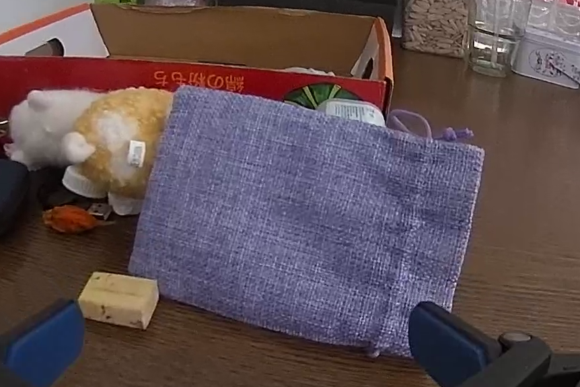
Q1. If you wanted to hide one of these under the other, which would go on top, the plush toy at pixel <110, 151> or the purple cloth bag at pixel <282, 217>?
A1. the purple cloth bag

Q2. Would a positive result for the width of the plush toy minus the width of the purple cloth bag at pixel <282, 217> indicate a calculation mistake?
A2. yes

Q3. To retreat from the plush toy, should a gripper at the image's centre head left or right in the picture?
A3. right

